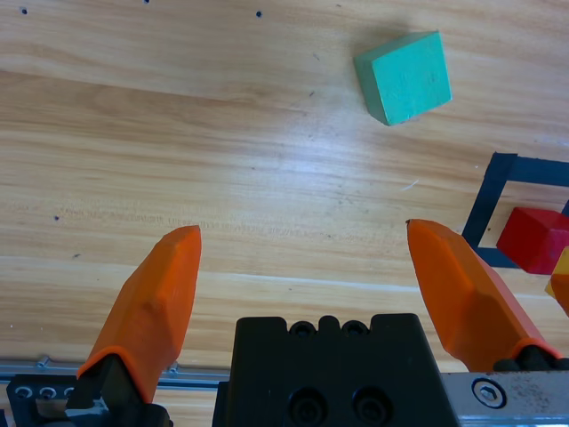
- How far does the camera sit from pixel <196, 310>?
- Roughly 311 millimeters
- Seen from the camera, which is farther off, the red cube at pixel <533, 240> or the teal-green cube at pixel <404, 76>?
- The red cube
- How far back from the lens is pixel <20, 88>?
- Roughly 221 millimeters
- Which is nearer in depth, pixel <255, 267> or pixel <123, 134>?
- Pixel <123, 134>
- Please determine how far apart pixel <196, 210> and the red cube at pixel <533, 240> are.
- Roughly 261 millimeters
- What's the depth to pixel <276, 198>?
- Roughly 269 millimeters
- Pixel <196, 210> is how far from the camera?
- Roughly 268 millimeters
